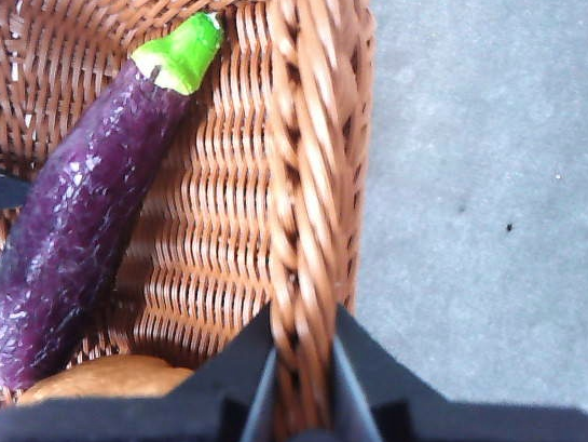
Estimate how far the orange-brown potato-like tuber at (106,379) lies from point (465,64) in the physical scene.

Estimated: 0.229 meters.

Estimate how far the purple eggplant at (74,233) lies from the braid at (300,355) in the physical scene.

Estimated: 0.123 meters.

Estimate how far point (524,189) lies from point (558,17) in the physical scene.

Estimated: 0.090 meters.

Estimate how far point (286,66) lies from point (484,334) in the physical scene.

Estimated: 0.189 meters.

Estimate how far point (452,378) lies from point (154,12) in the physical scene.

Estimated: 0.224 meters.

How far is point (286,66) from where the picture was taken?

0.104 meters from the camera.

